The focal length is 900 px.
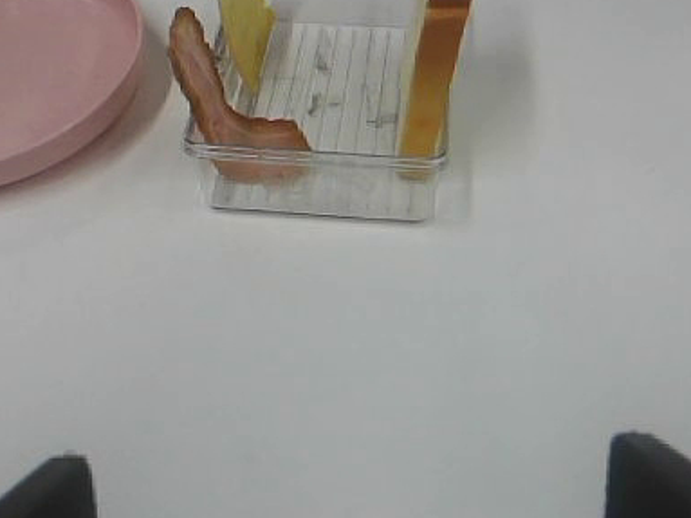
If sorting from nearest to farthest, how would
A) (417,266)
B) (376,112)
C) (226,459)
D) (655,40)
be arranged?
1. (226,459)
2. (417,266)
3. (376,112)
4. (655,40)

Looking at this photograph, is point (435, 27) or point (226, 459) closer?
point (226, 459)

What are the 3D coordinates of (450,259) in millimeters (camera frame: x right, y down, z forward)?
(53, 0, 459)

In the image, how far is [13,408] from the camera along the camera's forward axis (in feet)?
1.327

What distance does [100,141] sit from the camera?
0.519 metres

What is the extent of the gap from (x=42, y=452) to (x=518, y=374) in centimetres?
21.4

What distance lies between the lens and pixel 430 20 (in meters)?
0.424

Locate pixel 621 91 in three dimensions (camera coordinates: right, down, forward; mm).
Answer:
(165, -100, 543)

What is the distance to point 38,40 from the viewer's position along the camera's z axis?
0.570m

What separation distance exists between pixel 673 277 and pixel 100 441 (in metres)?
0.285

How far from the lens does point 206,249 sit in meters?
0.465

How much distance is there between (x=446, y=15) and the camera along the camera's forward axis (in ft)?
1.384

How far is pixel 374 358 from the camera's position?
420mm

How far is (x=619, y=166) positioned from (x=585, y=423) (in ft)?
0.551

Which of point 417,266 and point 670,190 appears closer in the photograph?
point 417,266

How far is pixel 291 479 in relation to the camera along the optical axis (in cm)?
38.0

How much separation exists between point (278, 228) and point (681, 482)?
0.382 meters

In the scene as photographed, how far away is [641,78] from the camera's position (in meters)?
0.551

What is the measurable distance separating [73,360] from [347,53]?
10.41 inches

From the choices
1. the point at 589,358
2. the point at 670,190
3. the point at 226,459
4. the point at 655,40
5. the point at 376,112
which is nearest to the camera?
the point at 226,459

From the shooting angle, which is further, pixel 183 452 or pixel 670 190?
pixel 670 190

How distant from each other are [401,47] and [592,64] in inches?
4.65

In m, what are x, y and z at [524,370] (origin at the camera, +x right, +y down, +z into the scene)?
(0.082, 0.051, 0.415)
